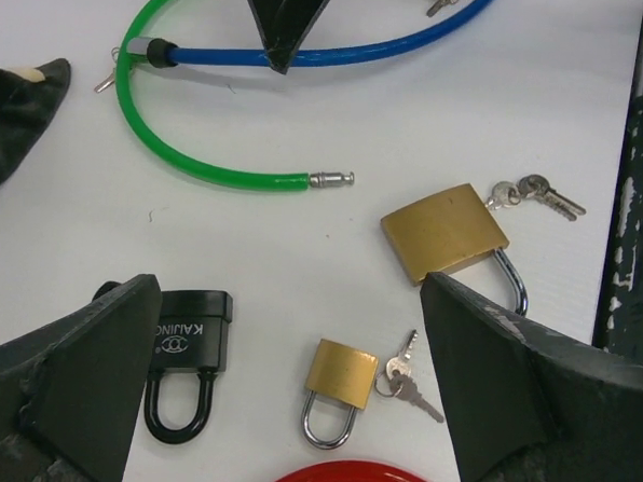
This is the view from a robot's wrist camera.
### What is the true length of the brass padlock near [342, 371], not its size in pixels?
0.058 metres

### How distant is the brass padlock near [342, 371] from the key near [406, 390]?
0.039 metres

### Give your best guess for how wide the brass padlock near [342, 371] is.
0.033 metres

